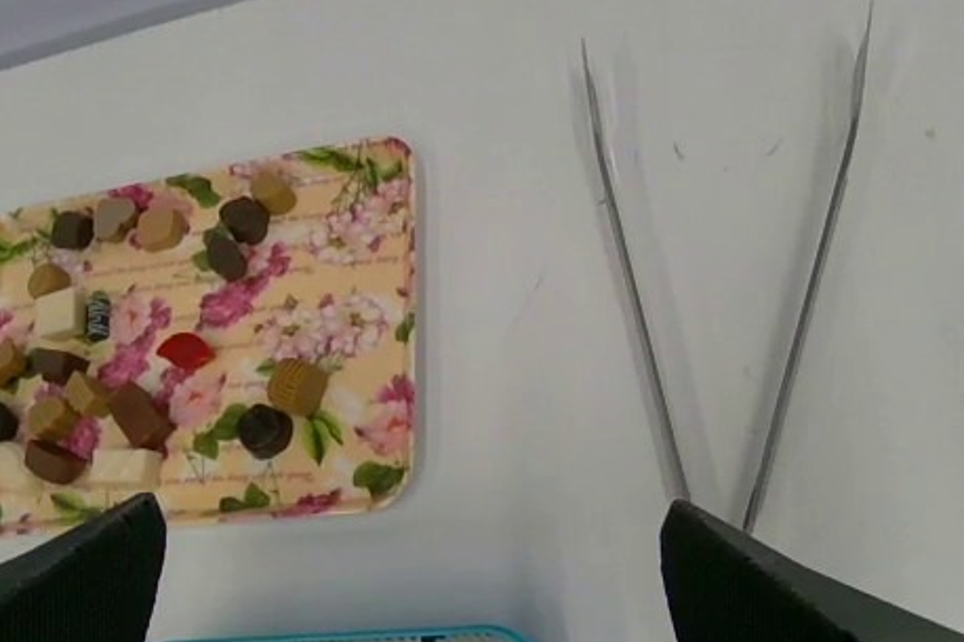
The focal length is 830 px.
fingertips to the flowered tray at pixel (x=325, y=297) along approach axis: 26 cm.
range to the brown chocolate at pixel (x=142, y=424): 44 cm.
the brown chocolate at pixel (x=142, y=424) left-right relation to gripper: Left.
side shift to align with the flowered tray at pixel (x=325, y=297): 5 cm to the left.
